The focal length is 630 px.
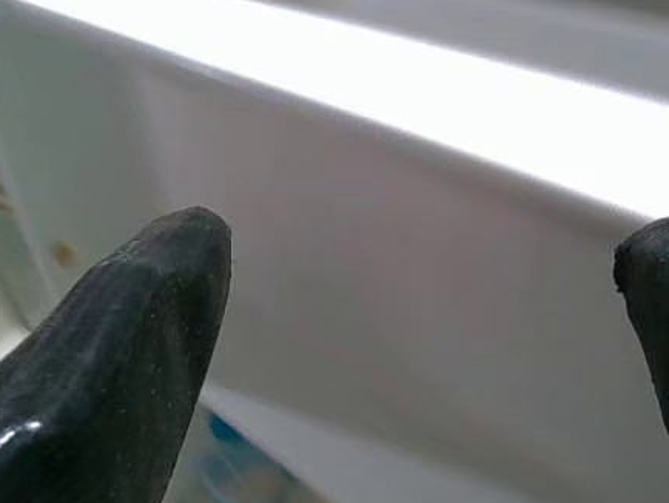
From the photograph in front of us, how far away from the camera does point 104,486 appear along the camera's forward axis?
0.212ft

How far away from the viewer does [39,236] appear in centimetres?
34.3

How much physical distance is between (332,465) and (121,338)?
26.9 centimetres

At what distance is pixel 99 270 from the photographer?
0.08 metres

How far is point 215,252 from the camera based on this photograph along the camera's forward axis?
0.307 feet

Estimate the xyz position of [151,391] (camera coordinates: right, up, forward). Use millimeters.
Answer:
(-20, -15, 72)

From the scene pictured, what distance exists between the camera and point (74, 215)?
13.72 inches

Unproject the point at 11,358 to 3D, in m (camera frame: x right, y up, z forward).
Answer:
(-0.032, -0.011, 0.065)

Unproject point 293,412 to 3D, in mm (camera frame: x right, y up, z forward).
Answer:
(-21, -83, 334)

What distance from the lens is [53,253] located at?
0.35m

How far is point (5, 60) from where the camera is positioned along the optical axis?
272 millimetres

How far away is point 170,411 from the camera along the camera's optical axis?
0.08 meters

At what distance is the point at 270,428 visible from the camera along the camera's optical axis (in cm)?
33.3
